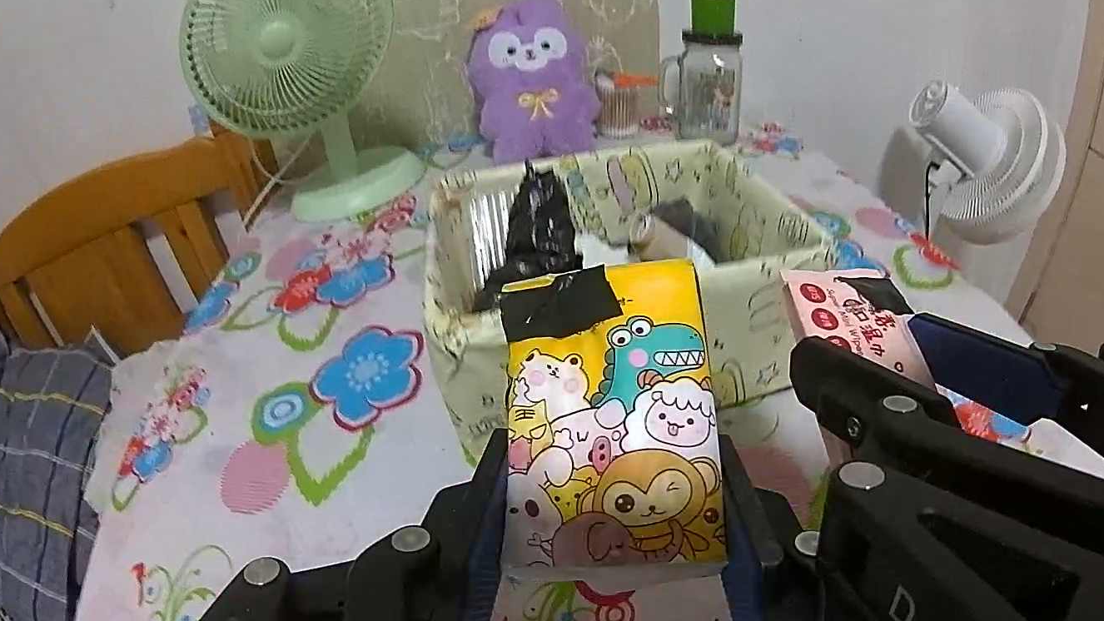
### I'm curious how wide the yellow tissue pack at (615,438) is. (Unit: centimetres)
4.5 centimetres

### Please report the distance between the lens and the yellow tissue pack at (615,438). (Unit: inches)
4.0 inches

